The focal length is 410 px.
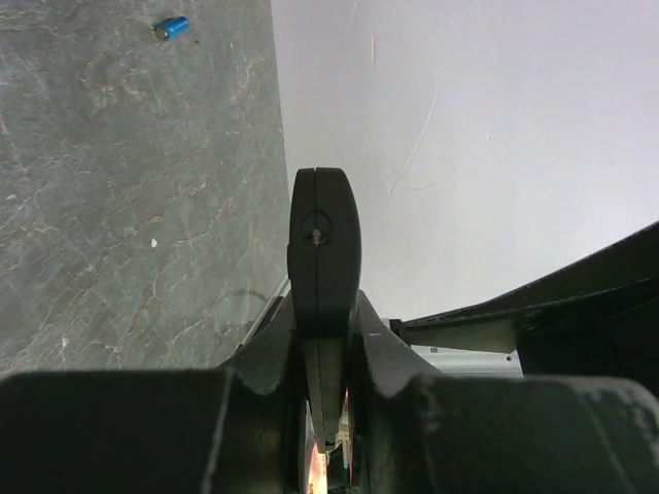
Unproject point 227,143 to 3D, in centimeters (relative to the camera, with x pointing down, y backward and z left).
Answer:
(-11.2, -43.1, 11.7)

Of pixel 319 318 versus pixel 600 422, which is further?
pixel 319 318

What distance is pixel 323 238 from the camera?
79 millimetres

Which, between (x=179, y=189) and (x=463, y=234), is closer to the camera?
(x=179, y=189)

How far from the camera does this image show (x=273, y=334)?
10.1cm

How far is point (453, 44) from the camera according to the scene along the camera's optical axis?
2.241 ft

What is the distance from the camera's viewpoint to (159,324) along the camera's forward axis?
0.285 metres

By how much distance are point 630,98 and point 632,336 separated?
69.7cm

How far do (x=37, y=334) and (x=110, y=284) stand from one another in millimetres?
55

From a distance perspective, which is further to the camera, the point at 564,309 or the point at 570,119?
the point at 570,119

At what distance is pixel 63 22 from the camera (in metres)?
0.206

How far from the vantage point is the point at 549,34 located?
0.664 metres

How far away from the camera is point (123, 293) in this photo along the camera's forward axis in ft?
0.807

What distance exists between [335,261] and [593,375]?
0.522 ft

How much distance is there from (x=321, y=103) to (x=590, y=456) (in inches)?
29.18

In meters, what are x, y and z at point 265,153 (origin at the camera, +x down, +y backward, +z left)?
(-0.136, -0.585, 0.103)

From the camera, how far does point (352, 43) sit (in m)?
0.691
